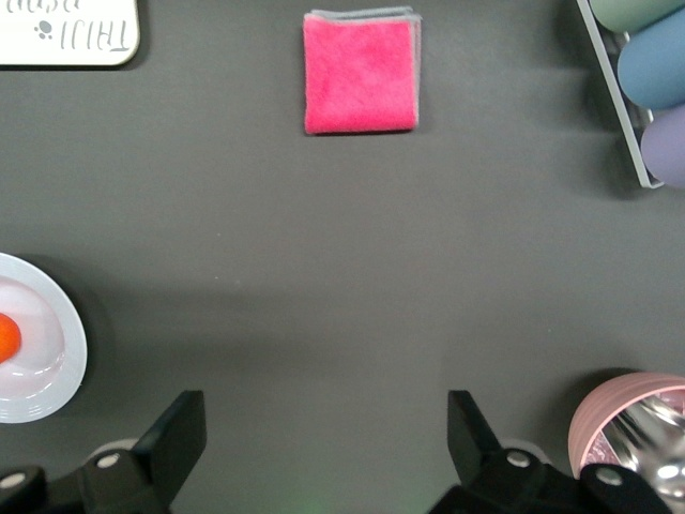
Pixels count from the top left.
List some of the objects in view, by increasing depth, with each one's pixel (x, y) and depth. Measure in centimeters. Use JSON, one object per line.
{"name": "blue cup", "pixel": [651, 70], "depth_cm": 36.5}
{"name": "pink bowl", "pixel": [587, 443], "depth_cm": 42.6}
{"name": "pink cloth", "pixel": [362, 67], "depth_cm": 43.2}
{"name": "white plate", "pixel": [32, 32], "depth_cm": 45.1}
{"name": "orange ball", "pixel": [10, 332], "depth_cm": 50.2}
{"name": "white plate", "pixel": [48, 368], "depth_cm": 51.5}

